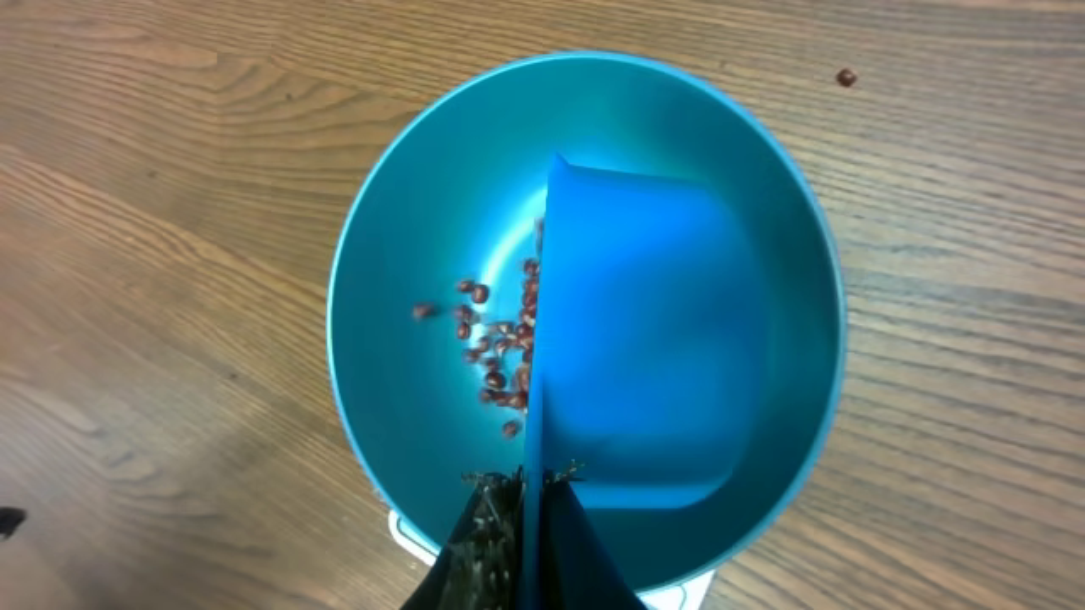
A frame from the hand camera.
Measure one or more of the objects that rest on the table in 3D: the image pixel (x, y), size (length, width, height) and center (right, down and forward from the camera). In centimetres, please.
teal bowl: [461, 190], [16.2, 15.4, 10.4], [1.8, 0.3, 21.6] cm

